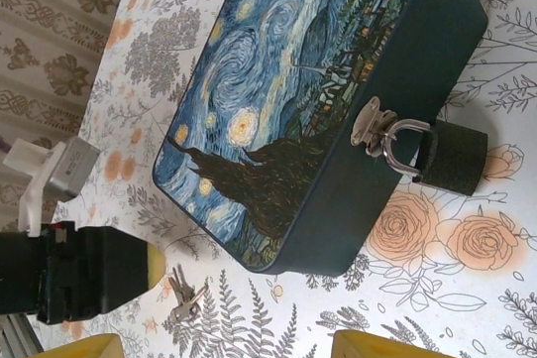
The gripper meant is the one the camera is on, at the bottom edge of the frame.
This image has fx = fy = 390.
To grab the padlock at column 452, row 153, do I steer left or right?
right
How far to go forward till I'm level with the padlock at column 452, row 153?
0.103 meters
